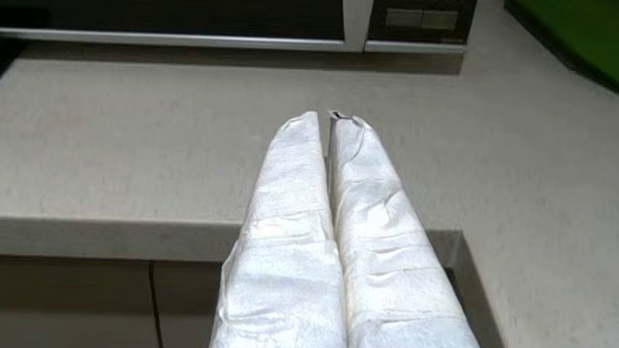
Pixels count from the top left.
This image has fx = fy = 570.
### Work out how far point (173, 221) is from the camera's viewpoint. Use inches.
14.9 inches

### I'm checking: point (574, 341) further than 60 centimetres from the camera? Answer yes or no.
no

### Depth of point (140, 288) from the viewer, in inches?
17.1 inches

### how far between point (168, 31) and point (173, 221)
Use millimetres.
229 millimetres

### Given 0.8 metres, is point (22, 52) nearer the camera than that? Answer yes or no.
yes

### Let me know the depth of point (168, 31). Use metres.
0.528 metres

